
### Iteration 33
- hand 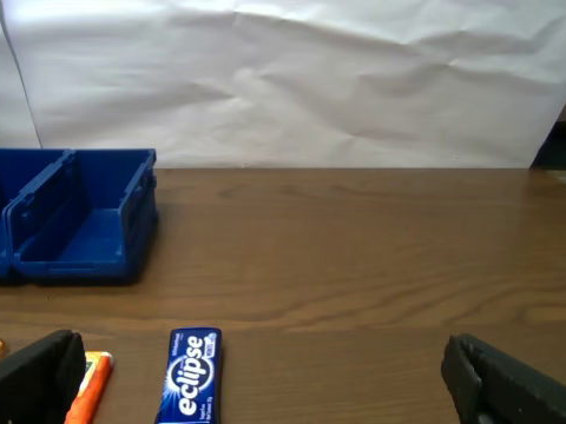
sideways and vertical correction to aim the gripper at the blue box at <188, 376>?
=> left 5.6 cm; down 14.3 cm

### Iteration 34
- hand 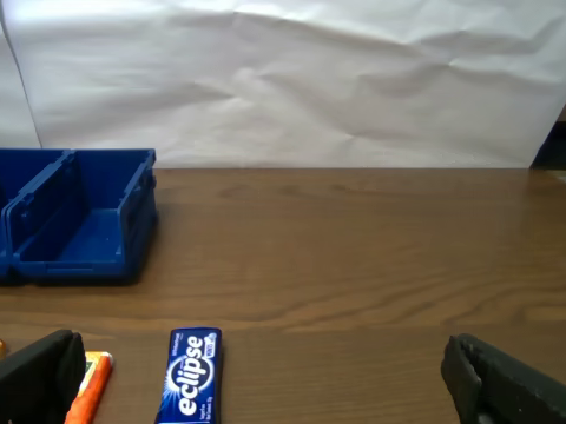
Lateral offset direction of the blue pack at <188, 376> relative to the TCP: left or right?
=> left
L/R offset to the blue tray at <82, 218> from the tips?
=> left 22.6 cm

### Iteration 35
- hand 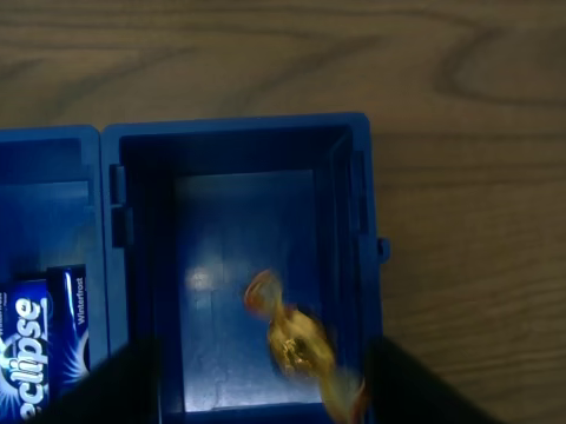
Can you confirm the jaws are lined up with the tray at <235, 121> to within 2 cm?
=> no

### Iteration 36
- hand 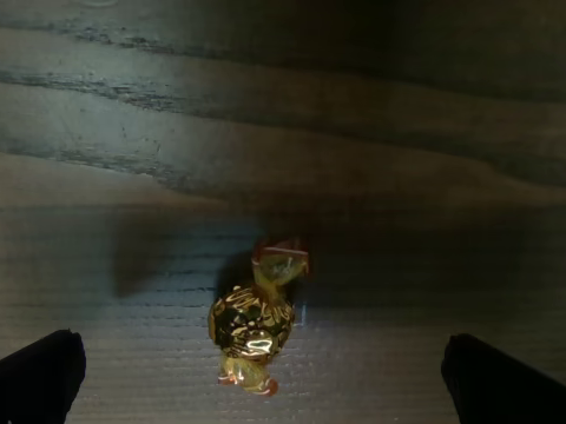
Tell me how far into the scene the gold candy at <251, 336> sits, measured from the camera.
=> 10.0 cm
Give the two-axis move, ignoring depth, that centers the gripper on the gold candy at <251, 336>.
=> left 0.4 cm; down 0.1 cm

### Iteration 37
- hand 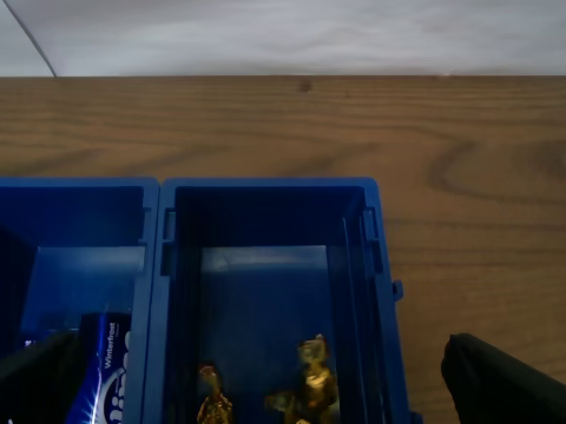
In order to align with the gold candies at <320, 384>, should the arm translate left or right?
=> right
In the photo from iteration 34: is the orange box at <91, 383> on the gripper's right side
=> no
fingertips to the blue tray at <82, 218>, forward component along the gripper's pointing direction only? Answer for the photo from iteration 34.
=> 32.2 cm
